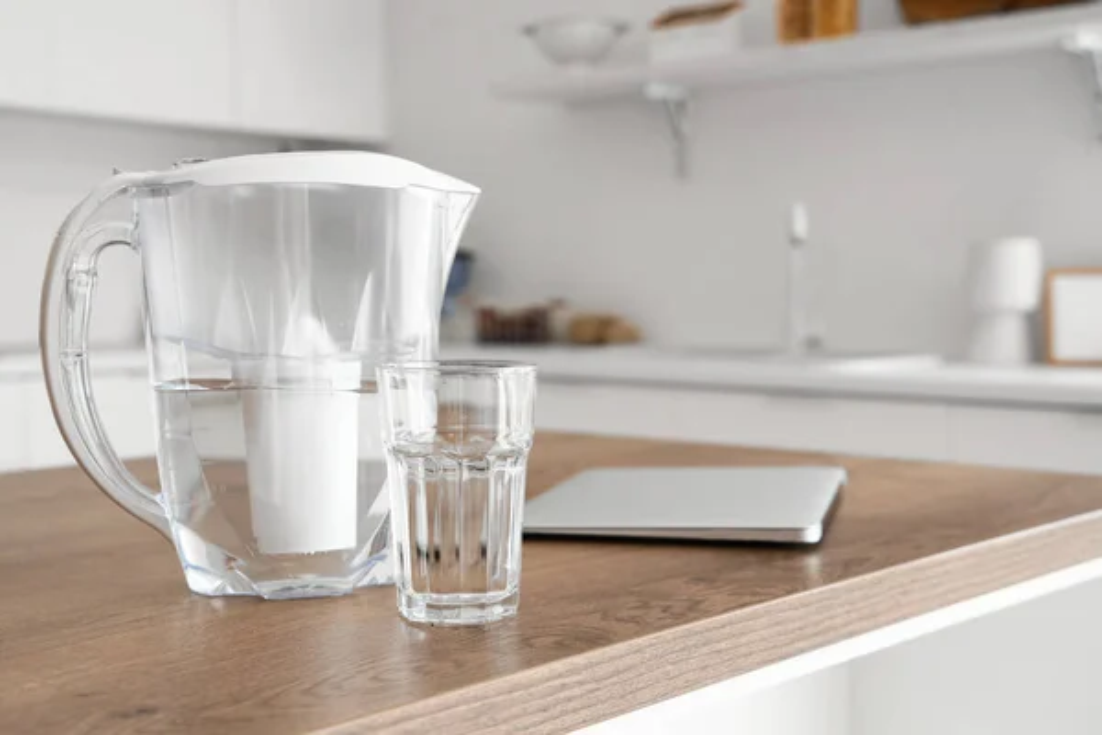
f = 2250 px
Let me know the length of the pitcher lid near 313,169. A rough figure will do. ~0.2 m.
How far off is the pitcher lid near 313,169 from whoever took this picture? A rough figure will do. ~1.3 m.
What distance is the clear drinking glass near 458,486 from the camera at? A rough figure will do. ~1.3 m.
